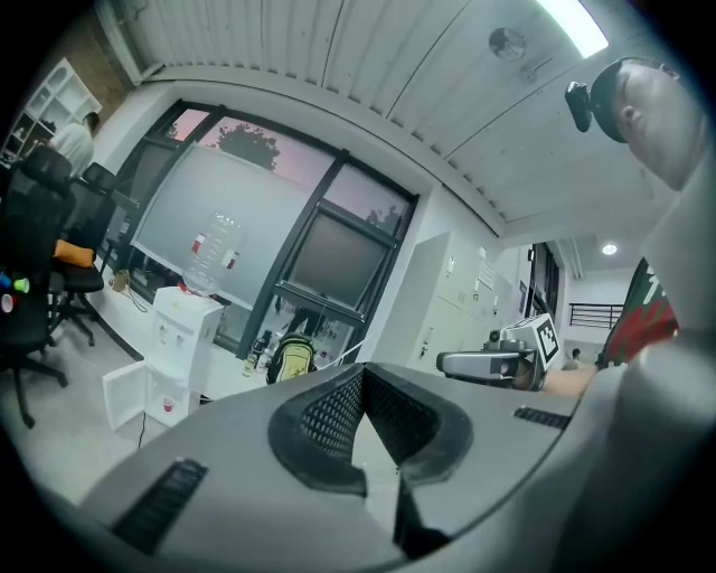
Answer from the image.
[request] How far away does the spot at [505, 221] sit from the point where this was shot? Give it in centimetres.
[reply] 168.1 centimetres
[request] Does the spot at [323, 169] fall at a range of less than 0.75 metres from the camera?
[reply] no
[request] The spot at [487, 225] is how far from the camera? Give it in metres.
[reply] 1.698 metres
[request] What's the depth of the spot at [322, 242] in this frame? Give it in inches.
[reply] 59.3 inches
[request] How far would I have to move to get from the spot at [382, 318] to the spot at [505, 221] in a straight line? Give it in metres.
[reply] 2.007 metres
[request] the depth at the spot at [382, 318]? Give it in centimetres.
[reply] 133.7 centimetres
